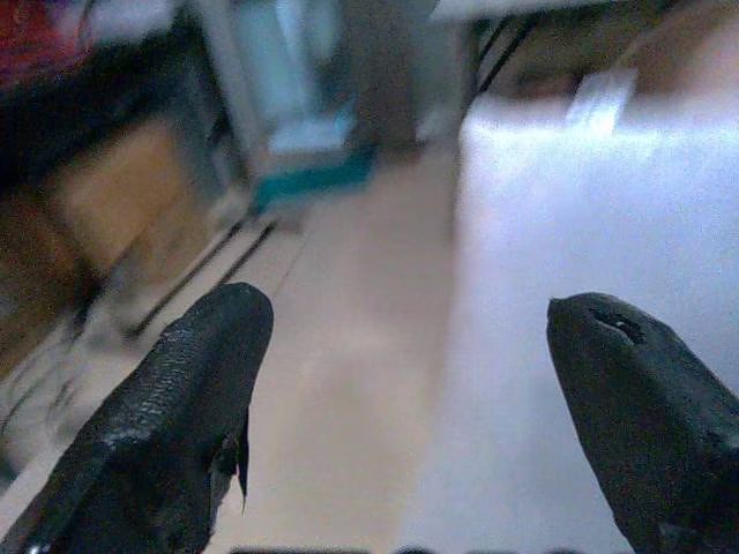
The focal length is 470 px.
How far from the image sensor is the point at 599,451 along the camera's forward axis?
0.265 feet

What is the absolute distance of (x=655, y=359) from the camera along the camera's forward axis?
2.76 inches

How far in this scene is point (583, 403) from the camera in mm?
87

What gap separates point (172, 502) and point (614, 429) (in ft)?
0.220

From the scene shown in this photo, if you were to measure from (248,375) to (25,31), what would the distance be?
3.847 ft

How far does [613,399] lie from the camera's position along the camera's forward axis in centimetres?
7.6

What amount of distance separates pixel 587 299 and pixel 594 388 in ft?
0.054

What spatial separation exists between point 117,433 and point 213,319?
0.019 m

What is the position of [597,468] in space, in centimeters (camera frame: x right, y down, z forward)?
(3.9, 3.3, 8.3)

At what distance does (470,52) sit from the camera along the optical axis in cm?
91.8

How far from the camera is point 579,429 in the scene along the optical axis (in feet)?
0.296

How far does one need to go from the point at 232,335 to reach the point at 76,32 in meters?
1.160

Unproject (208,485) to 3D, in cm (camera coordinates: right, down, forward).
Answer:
(-2.5, 3.1, 6.9)

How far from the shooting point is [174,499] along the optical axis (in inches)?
2.54

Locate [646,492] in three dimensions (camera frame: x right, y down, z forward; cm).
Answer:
(3.9, 3.1, 6.8)

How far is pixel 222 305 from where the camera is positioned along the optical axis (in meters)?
0.072

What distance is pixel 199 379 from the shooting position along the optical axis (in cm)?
6.9
